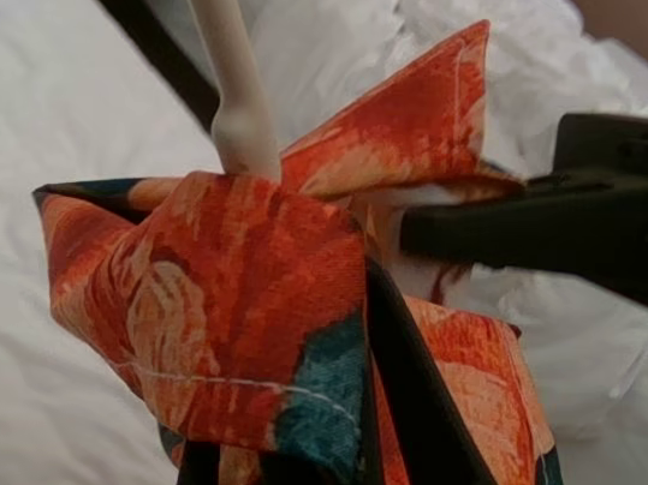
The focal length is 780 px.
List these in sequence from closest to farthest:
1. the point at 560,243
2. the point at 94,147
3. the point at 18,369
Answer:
the point at 560,243 → the point at 18,369 → the point at 94,147

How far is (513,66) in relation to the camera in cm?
137.8

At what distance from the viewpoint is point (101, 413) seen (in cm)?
53.5

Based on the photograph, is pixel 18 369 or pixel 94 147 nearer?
pixel 18 369

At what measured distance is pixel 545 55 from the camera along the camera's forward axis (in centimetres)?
145.3

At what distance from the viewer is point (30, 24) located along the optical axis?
35.89 inches

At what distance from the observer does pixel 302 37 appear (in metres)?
1.391

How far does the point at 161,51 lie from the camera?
1.737m

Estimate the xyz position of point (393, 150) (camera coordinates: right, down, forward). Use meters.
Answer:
(0.014, -0.019, 0.168)

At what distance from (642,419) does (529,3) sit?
1.015 metres

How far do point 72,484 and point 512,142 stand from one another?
958mm

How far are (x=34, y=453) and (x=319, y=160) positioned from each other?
0.402 metres

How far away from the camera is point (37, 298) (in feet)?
1.942

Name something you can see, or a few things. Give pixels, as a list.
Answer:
- cloth (223, 298)

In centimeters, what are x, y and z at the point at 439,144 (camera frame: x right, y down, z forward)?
(2.3, -2.0, 16.8)

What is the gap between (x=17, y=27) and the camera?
892 mm

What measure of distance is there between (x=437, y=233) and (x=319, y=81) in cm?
122.4
